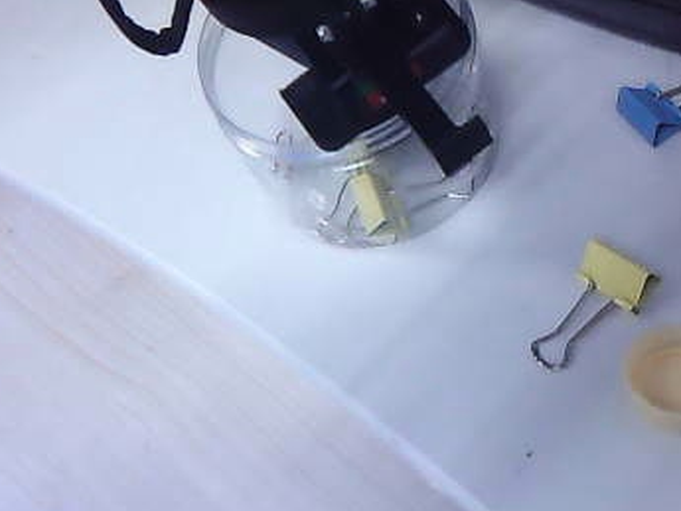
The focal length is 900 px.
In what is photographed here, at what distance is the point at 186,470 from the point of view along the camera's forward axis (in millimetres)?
392

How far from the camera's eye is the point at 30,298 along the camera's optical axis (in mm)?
485

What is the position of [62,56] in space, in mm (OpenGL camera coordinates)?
(-145, 104, -499)

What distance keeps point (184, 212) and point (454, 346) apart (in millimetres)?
147

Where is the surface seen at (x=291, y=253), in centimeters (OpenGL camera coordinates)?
(-2.0, 0.1, -36.8)

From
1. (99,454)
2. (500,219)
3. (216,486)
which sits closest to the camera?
(500,219)

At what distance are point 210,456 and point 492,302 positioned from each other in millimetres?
150

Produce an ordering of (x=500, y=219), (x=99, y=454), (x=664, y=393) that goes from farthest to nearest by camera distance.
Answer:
(x=99, y=454) → (x=500, y=219) → (x=664, y=393)

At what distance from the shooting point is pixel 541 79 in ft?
1.245

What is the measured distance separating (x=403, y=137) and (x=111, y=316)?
21.1 centimetres

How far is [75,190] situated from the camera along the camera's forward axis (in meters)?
0.432

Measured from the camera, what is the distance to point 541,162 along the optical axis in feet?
1.158

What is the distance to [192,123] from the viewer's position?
0.434 metres

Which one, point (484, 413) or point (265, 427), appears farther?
point (265, 427)

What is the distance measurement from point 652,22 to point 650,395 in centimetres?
16.4

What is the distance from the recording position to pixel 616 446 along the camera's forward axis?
0.275 metres

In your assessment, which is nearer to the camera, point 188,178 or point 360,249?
point 360,249

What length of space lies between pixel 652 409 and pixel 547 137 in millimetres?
133

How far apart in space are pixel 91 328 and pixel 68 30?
16.7 cm

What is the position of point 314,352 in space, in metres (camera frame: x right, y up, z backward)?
(-0.010, -0.036, -0.335)

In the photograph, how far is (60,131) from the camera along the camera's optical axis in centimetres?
46.2

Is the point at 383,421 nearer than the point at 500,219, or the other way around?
the point at 383,421

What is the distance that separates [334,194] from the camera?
0.341 meters
